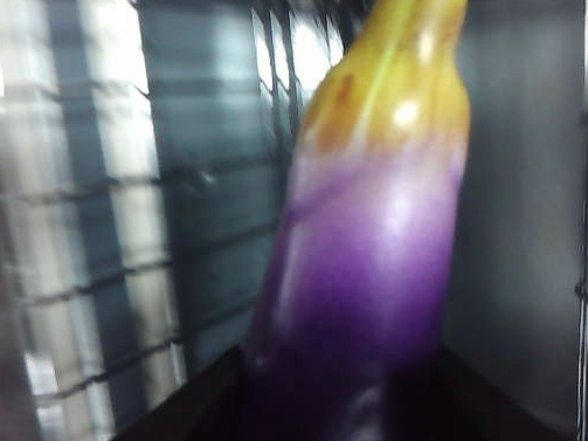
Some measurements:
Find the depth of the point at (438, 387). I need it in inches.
3.9
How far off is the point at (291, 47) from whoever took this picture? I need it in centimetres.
22.7
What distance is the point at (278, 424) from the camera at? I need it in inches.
3.7
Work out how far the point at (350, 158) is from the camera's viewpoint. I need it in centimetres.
9.4
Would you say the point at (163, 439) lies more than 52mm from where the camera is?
yes
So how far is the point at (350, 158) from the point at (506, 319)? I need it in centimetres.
20.8
